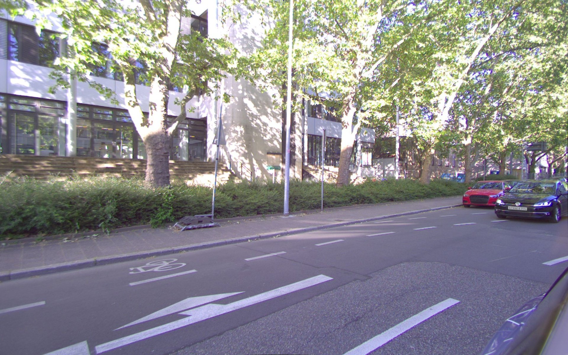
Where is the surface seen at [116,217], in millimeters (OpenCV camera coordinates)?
(-3941, 1013, 7077)

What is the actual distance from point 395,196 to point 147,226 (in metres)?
12.6

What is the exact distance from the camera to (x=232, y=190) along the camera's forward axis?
10577 millimetres

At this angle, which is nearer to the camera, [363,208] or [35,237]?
[35,237]

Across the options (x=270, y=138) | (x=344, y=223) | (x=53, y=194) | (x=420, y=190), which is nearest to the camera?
(x=53, y=194)

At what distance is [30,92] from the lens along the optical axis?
52.3 feet

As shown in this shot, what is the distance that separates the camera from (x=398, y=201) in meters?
16.0

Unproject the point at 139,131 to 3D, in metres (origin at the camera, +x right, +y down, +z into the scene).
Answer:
(-4.14, -1.20, 8.61)

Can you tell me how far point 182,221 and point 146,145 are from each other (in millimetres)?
2387

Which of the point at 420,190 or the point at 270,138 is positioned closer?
the point at 420,190

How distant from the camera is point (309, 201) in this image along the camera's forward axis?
38.4 ft

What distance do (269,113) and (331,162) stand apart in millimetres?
10015

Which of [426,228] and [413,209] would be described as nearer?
[426,228]

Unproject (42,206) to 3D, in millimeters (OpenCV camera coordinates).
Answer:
(-5045, 663, 6221)

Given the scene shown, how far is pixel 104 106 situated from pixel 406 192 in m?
19.0

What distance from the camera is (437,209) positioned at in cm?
1409

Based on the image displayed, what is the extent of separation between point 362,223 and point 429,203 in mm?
8185

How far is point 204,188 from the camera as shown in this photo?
9983 millimetres

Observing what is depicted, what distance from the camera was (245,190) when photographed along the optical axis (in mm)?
10665

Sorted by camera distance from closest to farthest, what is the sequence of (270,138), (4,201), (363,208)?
(4,201)
(363,208)
(270,138)

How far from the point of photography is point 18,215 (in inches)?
241

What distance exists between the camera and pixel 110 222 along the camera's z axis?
23.9 feet

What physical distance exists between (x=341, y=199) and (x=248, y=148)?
844 centimetres
